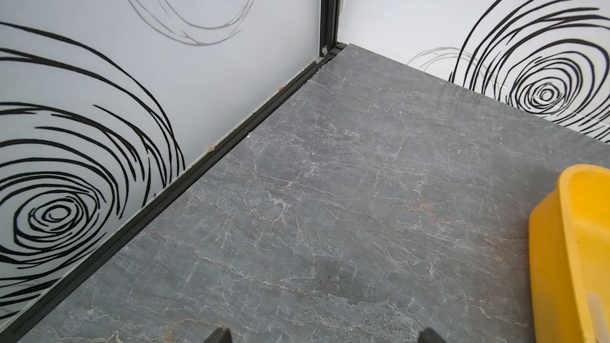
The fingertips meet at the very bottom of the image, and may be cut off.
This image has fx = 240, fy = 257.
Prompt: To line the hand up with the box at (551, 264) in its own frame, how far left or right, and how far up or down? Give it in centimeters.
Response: right: 21.0 and down: 6.4

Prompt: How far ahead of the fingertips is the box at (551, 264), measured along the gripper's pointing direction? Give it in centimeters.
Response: 11.3

